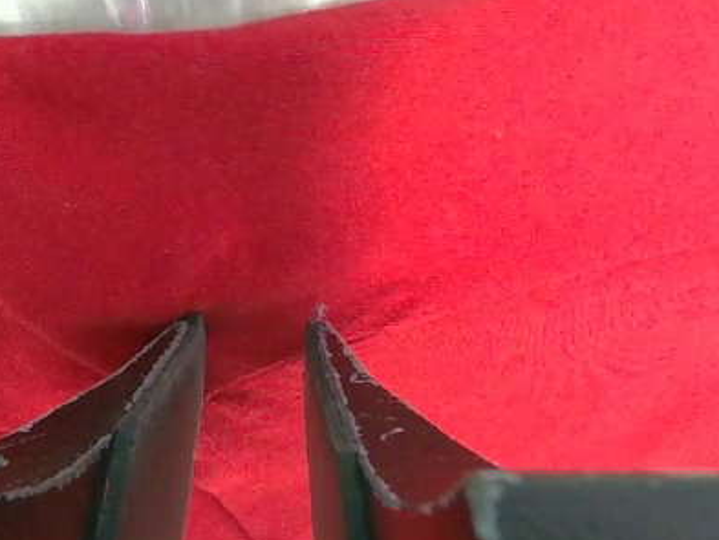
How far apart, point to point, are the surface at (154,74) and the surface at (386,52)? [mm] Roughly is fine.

43

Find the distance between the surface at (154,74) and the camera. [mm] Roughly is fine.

117

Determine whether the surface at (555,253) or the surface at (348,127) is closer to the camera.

surface at (348,127)

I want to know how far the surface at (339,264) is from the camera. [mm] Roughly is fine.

148

